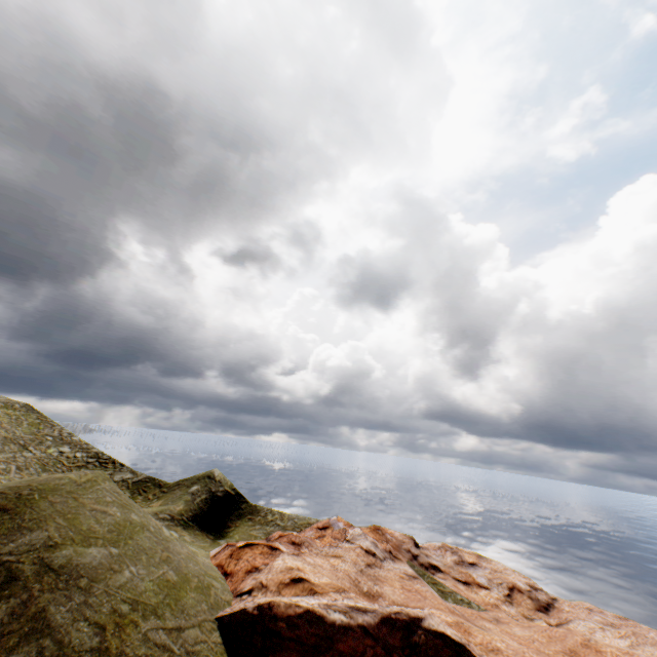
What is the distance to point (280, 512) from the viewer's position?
3388cm

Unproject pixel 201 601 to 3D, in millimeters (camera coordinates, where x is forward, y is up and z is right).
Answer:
(15180, -12594, -5858)

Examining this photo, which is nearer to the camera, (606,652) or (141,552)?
(141,552)

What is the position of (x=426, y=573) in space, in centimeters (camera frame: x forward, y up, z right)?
(2964, -2209, 885)

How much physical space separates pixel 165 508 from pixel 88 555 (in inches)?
766

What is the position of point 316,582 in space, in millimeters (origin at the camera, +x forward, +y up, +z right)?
(17984, -13910, -646)

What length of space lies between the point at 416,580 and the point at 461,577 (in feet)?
37.8

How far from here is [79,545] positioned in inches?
521

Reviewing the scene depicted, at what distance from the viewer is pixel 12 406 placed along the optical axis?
43.1 metres

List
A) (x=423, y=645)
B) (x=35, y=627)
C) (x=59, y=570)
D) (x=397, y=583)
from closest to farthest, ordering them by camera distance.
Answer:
(x=35, y=627)
(x=59, y=570)
(x=423, y=645)
(x=397, y=583)

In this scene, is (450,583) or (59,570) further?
(450,583)

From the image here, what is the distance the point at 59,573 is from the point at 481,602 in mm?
33525

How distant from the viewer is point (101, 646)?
35.5 feet

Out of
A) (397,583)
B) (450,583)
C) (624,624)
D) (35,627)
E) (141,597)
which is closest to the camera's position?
(35,627)

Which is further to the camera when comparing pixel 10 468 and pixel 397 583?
pixel 10 468

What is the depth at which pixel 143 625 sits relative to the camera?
481 inches

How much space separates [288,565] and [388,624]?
20.3ft

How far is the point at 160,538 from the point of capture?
16922mm

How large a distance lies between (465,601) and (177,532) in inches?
995

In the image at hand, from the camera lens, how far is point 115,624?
11570mm

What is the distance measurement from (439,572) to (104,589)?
3049cm

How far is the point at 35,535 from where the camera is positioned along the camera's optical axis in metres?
12.7

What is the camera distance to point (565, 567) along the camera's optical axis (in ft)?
253
